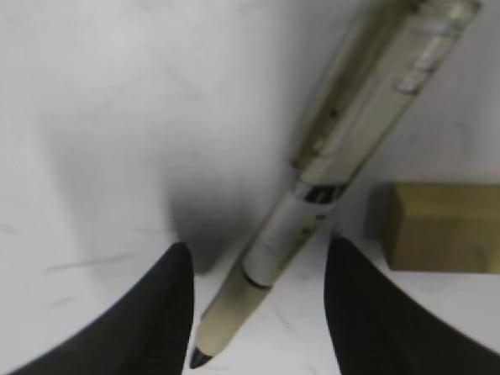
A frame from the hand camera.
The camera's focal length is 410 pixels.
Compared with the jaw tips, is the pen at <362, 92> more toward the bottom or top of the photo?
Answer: Top
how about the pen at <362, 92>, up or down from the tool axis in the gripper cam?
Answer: Up
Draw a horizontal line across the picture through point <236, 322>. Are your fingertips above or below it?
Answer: Above
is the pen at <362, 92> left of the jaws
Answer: No
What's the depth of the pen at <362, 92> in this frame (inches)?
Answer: 3.4 inches
